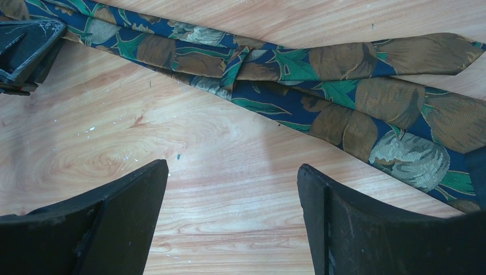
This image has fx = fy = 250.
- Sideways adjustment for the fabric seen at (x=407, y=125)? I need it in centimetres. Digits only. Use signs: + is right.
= 13.4
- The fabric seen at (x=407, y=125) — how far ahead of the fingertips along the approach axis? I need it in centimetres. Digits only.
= 4.4
